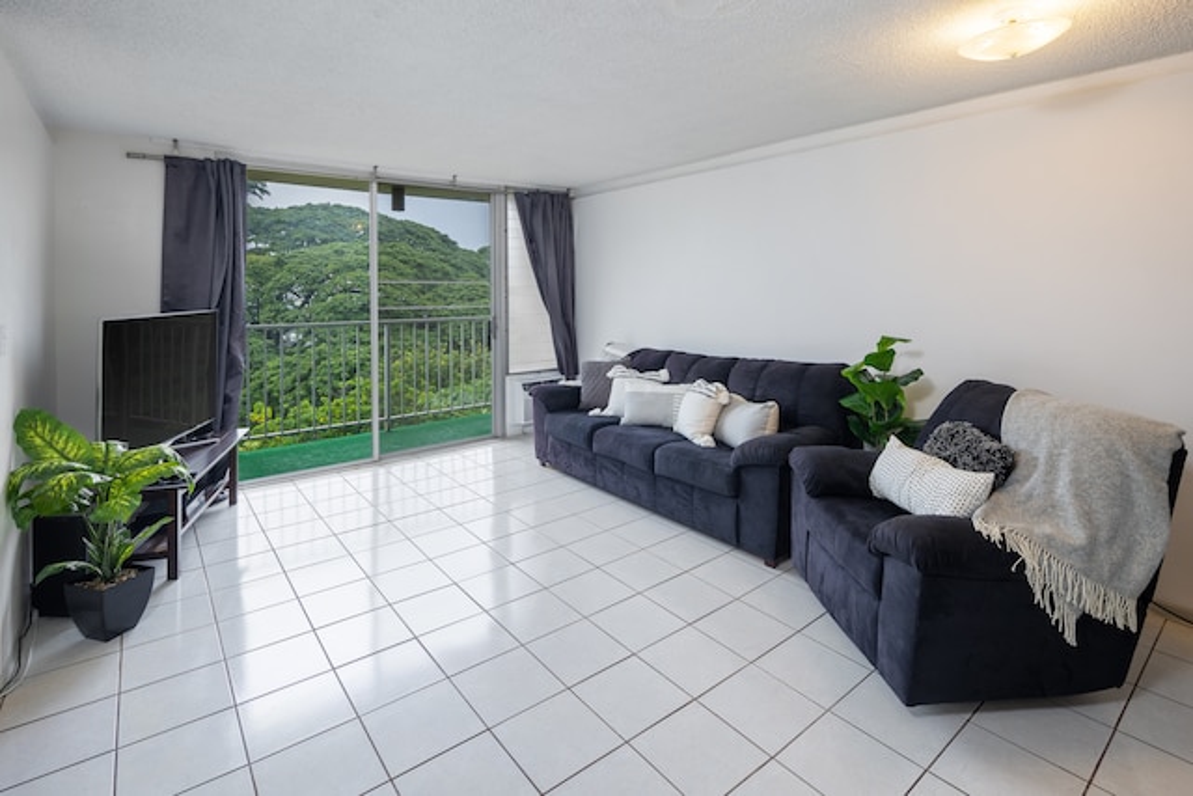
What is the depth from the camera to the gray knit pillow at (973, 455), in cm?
234.2
